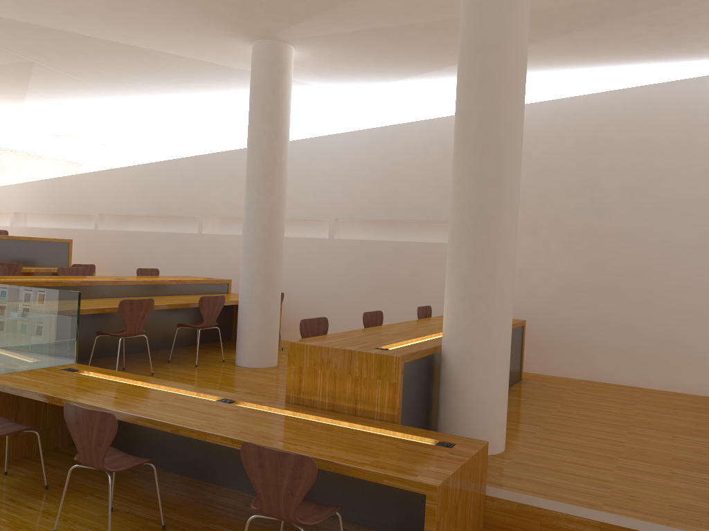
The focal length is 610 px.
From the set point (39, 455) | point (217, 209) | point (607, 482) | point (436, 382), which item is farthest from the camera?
point (217, 209)

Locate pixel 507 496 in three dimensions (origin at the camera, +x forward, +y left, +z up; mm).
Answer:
(3131, -782, -1181)

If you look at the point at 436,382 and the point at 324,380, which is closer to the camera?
the point at 324,380

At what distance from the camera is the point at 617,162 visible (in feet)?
20.7

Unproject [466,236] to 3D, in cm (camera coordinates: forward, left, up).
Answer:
(372, -68, 18)

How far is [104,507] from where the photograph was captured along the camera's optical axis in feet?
11.6

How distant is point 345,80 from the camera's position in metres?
7.25

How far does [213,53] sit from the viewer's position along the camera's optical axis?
22.2 ft

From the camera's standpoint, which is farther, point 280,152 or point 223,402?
point 280,152

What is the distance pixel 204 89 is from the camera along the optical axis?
8.16 m

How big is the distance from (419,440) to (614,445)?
164cm

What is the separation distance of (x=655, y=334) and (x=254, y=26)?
492 cm

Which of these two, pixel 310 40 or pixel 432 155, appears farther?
pixel 432 155

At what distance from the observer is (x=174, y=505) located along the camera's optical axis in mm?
3618

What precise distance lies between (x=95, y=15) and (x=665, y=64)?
5629 millimetres

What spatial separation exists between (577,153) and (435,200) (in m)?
1.64

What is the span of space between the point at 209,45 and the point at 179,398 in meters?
4.22

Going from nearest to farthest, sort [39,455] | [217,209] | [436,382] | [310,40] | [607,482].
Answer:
[607,482] < [436,382] < [39,455] < [310,40] < [217,209]

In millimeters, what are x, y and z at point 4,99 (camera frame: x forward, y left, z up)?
(9581, 5461, 2588)

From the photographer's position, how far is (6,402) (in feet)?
13.6

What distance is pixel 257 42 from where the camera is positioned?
612 cm

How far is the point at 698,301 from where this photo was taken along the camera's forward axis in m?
5.95

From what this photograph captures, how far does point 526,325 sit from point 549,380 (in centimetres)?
68
